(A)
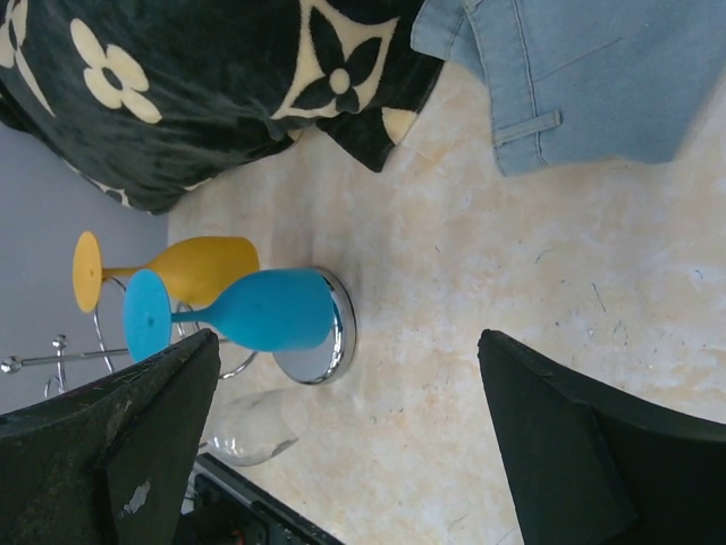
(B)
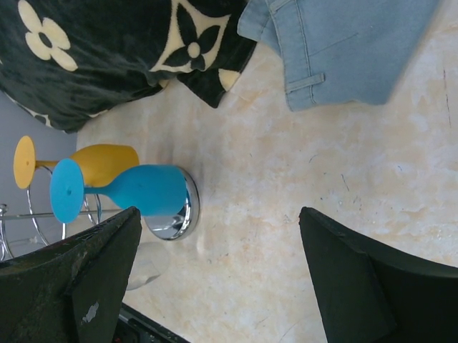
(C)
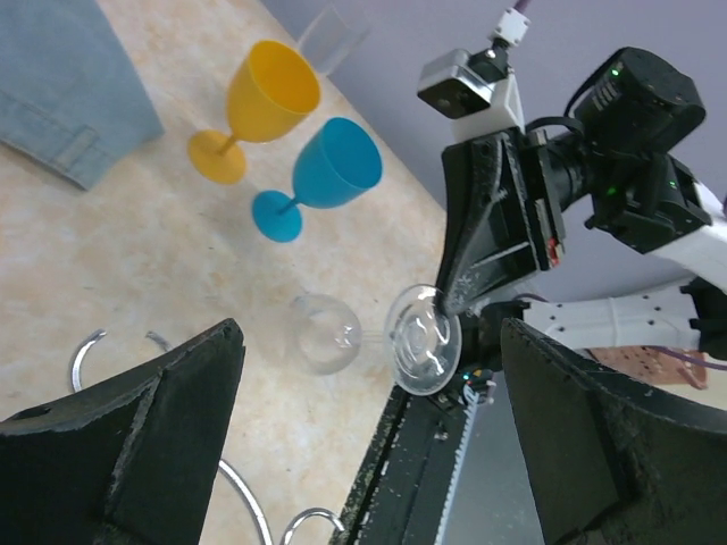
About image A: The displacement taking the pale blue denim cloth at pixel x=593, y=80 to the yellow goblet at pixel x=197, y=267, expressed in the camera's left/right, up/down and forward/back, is 34.0 centimeters to the left, 13.5 centimeters down and 13.8 centimeters forward.
